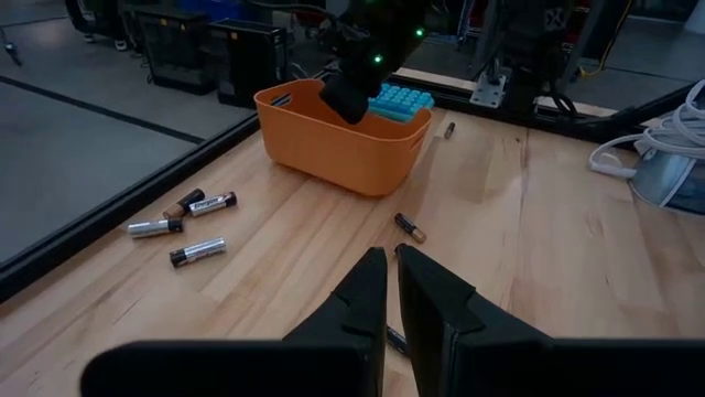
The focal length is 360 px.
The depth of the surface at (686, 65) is 371.6 cm.
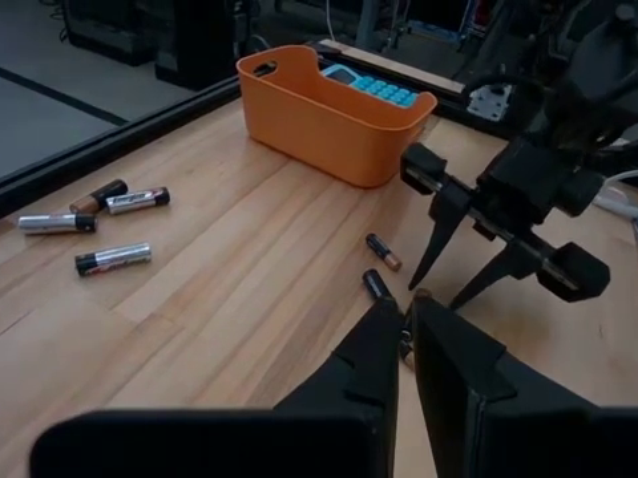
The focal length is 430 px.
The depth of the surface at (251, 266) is 35.5 cm.
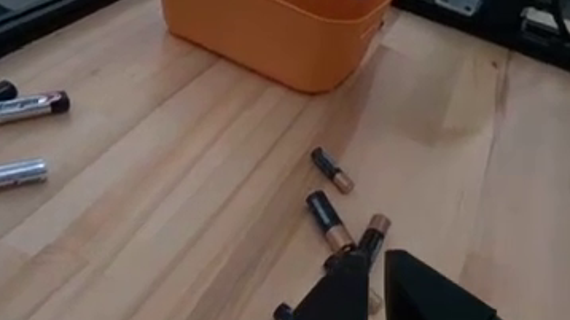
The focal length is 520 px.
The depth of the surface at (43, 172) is 32.9 cm.
